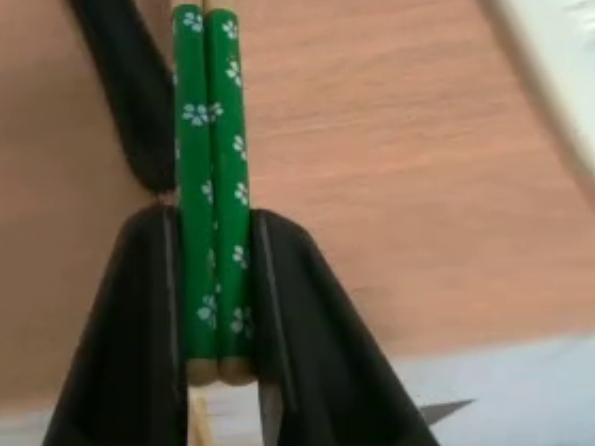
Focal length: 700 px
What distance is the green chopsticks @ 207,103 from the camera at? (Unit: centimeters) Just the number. 14.4
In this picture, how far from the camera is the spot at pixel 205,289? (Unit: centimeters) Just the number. 12.4
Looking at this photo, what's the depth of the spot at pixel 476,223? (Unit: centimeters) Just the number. 18.5
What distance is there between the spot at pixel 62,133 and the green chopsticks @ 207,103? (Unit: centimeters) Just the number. 6.0
